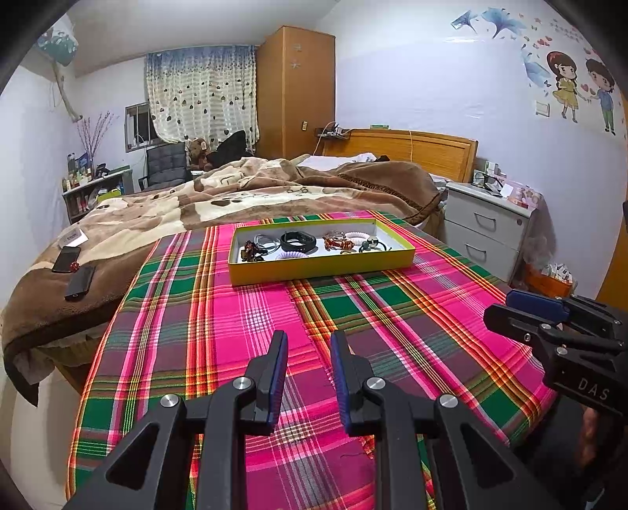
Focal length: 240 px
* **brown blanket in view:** yes
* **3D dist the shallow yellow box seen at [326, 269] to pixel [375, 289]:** 7.3 cm
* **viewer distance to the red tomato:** not in this picture
